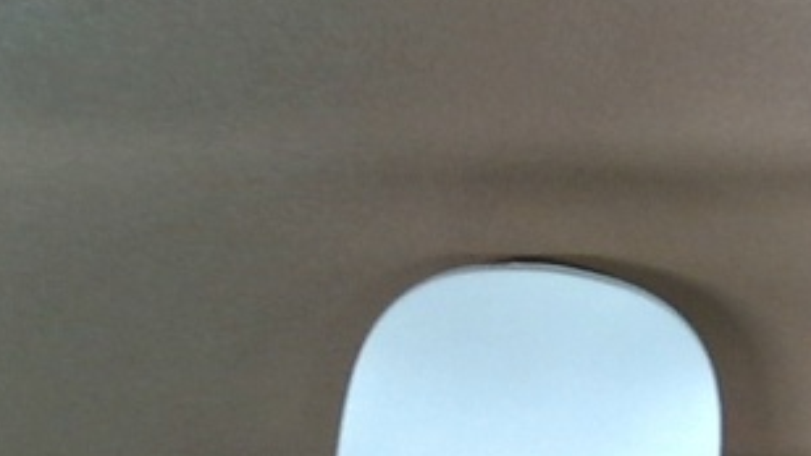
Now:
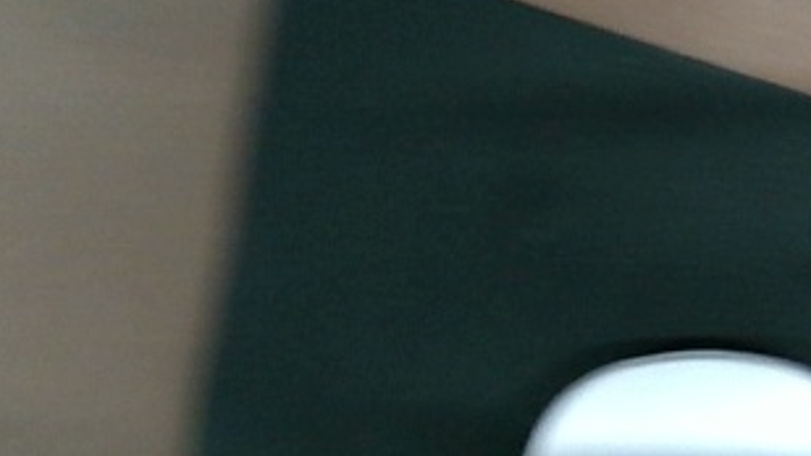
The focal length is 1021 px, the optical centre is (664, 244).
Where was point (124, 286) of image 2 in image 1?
out of view
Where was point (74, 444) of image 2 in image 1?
out of view
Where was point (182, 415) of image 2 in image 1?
out of view
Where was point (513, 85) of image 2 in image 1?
out of view
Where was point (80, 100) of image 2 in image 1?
out of view
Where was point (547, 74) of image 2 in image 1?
out of view
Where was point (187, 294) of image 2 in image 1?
out of view
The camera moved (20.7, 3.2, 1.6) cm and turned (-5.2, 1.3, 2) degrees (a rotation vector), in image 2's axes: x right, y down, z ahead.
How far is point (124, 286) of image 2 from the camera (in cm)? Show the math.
Match in image 1: out of view, so can't triangulate
Depth by eye ≈ 16.8 cm
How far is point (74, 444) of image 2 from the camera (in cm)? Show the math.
Match in image 1: out of view, so can't triangulate
Depth by eye ≈ 18.0 cm
